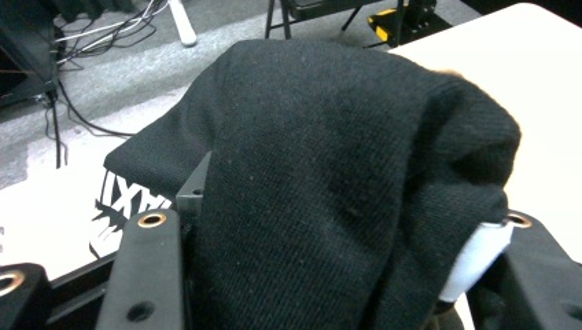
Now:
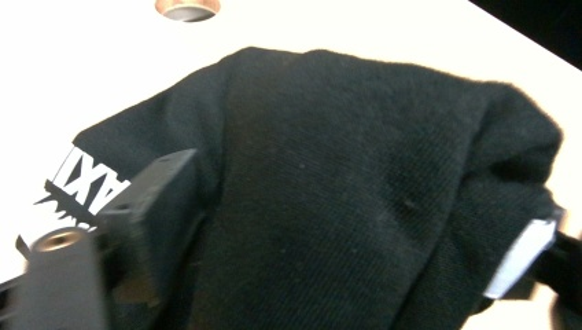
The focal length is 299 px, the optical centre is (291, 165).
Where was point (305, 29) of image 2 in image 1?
[520, 93]
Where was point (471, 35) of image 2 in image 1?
out of view
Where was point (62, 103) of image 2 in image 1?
hidden
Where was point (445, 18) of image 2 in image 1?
out of view
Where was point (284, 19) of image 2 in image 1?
[505, 86]
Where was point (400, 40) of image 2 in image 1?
out of view
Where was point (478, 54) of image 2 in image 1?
out of view
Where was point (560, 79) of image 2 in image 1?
out of view
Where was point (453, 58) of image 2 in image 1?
out of view
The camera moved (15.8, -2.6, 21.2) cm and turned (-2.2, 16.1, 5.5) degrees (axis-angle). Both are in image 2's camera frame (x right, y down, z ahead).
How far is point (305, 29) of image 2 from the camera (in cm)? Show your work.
Match in image 1: (520, 93)
Lens distortion: small
Corrected for the turn = (520, 93) rotated by (2.2, -16.1, -5.5) degrees = (403, 77)
Parallax in x = 403 - 305 = 98 px
Pixels from centre = 403 - 291 = 112 px
Depth = (focal length * move right - pixels from centre * move ahead) / parallax = (299 * 15.8 - 112 * 21.2) / 98 = (4724.2 - 2374.4) / 98 = 2349.8 / 98 = 24.0 cm
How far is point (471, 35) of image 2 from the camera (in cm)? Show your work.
Match in image 1: out of view, so can't triangulate
Estimated depth ≈ 26.7 cm
